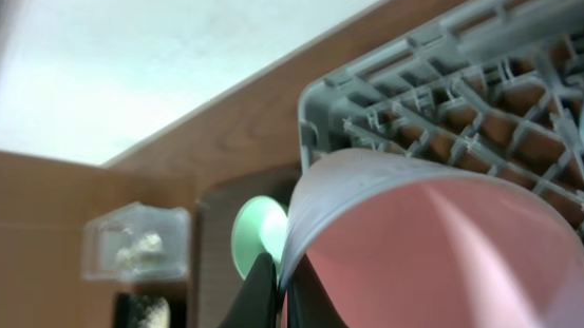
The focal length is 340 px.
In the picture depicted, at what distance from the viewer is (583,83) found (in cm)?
28.3

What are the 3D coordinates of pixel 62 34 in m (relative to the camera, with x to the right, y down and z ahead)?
(-0.350, -0.198, 0.496)

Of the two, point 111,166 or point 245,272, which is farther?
point 111,166

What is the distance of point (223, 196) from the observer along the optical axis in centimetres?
62.6

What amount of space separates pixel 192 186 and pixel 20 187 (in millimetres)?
680

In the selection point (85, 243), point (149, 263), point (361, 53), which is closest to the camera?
point (361, 53)

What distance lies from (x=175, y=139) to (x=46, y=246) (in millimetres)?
606

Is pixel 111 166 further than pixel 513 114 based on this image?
Yes

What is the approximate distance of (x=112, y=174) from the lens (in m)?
1.069

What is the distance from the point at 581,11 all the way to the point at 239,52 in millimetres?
427

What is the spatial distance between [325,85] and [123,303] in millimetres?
726

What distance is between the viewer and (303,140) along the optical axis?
0.379 m

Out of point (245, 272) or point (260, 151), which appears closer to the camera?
point (245, 272)

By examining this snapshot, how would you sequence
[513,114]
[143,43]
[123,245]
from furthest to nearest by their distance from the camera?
[123,245] > [143,43] > [513,114]

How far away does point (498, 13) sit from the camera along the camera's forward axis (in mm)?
281

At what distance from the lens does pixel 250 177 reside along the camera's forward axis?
582 millimetres

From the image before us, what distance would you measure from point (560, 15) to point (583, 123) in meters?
0.106

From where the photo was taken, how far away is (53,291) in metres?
1.001

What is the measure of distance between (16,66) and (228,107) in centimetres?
38.2

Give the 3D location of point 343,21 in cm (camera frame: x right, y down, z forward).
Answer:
(7.4, -20.6, 49.2)

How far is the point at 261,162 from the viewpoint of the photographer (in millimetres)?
571

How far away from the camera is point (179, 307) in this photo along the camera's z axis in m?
0.644

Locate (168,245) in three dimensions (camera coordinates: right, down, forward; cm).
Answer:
(-25.8, 16.9, 70.6)
